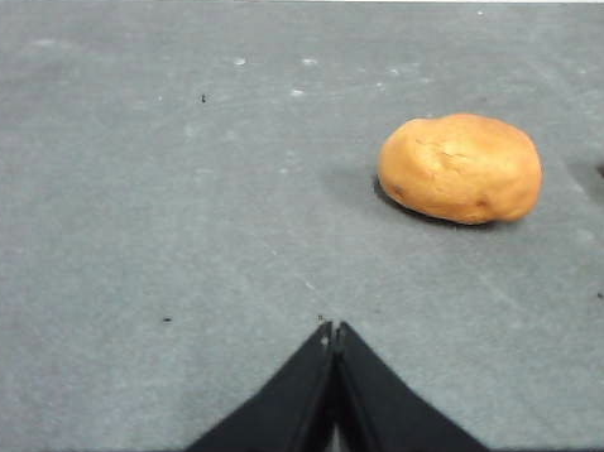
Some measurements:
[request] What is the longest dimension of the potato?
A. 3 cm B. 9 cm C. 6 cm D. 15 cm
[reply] B. 9 cm
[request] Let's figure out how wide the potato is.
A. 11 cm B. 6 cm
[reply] B. 6 cm
